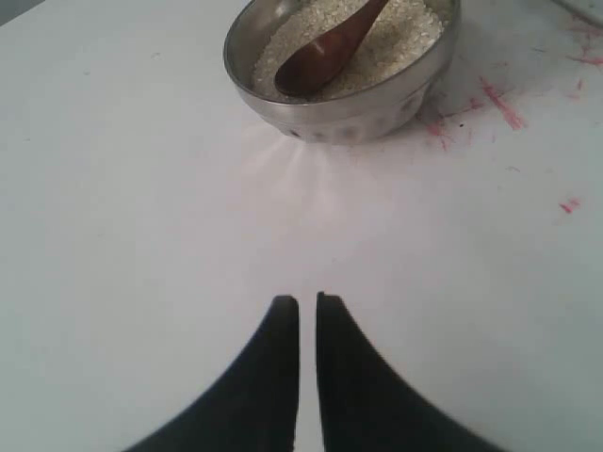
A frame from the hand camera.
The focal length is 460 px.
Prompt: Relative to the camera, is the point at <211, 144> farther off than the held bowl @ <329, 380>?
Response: Not in frame

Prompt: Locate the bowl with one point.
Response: <349, 107>

